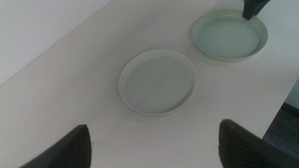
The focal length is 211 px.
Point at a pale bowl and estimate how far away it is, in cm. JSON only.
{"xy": [157, 82], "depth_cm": 52.8}
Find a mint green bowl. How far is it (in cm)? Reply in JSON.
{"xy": [230, 34], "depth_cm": 58.6}
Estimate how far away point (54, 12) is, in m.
0.60
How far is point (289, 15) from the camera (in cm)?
59.3
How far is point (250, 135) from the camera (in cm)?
9.6
